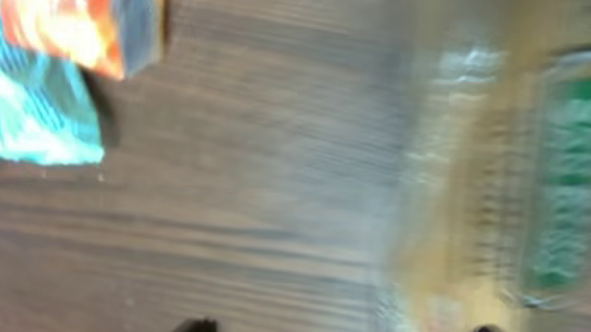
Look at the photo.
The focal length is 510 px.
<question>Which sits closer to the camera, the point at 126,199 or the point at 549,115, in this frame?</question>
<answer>point at 549,115</answer>
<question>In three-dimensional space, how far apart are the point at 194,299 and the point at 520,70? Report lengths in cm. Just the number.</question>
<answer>19.8</answer>
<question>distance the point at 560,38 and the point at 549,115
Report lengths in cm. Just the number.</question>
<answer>2.6</answer>
